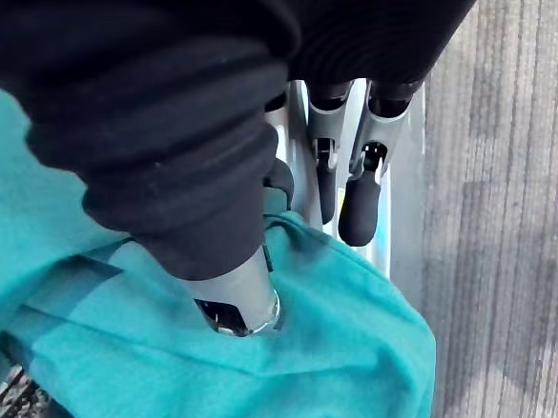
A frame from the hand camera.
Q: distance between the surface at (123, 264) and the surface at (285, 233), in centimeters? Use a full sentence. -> The real-world distance between the surface at (123, 264) and the surface at (285, 233) is approximately 5.9 cm.
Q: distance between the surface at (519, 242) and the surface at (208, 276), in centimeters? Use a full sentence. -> The real-world distance between the surface at (519, 242) and the surface at (208, 276) is approximately 35.6 cm.
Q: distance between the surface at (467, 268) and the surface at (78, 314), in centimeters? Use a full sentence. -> The real-world distance between the surface at (467, 268) and the surface at (78, 314) is approximately 36.4 cm.
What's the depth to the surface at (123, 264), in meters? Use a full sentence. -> The camera is separated from the surface at (123, 264) by 0.090 m.
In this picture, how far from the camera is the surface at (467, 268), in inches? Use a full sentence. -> Looking through the camera, the surface at (467, 268) is about 12.8 in away.
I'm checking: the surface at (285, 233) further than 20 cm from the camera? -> nope
